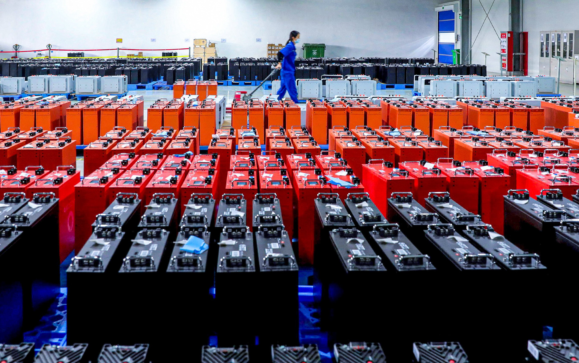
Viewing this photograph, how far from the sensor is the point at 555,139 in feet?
24.3

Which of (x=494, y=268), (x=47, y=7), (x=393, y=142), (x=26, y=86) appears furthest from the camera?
(x=47, y=7)

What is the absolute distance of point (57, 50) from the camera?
29.6 meters

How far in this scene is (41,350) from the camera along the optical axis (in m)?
2.41

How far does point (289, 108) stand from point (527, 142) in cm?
438

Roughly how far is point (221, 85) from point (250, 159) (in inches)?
581

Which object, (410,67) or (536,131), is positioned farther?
(410,67)

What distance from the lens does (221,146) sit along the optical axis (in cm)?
650

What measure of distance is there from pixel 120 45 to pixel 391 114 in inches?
926

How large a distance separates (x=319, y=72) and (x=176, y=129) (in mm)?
10158

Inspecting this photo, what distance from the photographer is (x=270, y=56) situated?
2975 centimetres

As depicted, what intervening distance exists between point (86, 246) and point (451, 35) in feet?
95.2

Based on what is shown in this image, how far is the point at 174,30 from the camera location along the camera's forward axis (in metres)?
29.7

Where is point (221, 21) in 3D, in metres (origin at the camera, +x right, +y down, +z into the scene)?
(-3.68, -8.68, 29.56)

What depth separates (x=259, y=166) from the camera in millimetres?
5602

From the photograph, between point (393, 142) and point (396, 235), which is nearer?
point (396, 235)

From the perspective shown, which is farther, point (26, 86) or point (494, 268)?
point (26, 86)

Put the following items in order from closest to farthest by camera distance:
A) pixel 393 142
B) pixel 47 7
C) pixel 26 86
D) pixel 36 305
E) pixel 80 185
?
pixel 36 305, pixel 80 185, pixel 393 142, pixel 26 86, pixel 47 7

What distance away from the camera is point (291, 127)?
917 cm

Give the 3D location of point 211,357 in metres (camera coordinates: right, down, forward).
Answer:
(-0.35, 0.78, 2.44)

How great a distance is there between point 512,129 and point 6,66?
16.3 metres

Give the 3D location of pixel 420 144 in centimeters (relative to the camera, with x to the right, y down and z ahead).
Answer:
(164, -47, 682)

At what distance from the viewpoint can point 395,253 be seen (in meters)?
3.08
